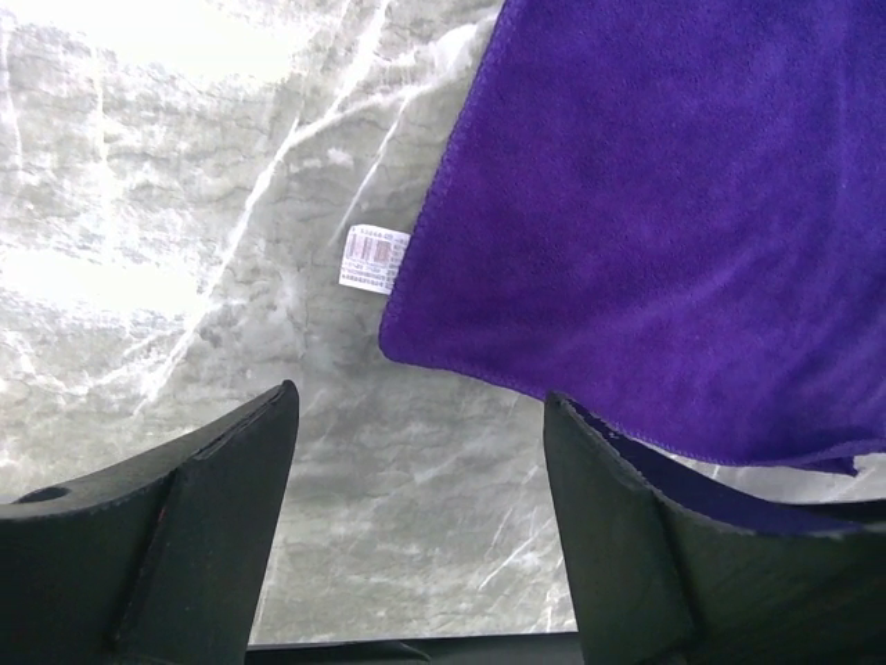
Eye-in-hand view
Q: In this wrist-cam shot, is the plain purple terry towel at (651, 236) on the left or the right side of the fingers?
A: right
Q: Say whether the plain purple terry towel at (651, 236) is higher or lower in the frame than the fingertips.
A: higher
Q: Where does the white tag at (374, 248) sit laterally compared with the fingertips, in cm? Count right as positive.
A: -2.0
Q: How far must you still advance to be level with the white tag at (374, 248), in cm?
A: 7.2
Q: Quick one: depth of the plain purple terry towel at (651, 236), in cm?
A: 22.6
